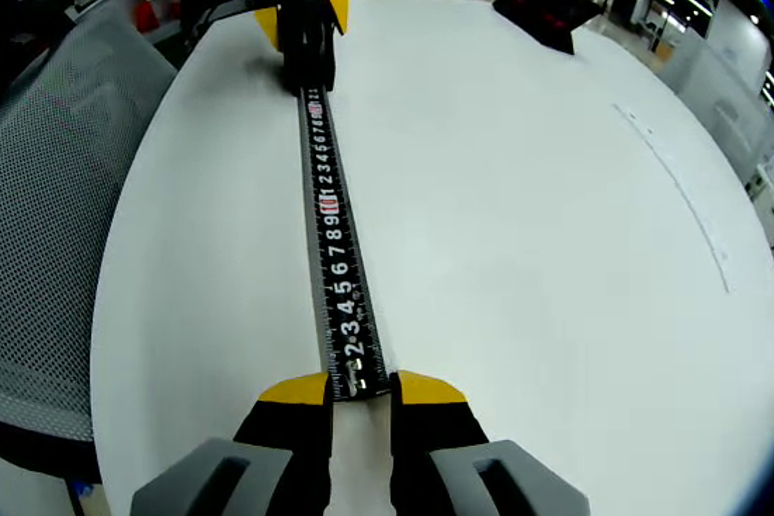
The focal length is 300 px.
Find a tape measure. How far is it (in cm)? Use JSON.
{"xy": [349, 332], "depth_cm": 13.1}
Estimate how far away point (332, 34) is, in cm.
24.2
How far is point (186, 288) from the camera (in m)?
0.147
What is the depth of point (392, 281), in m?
0.150
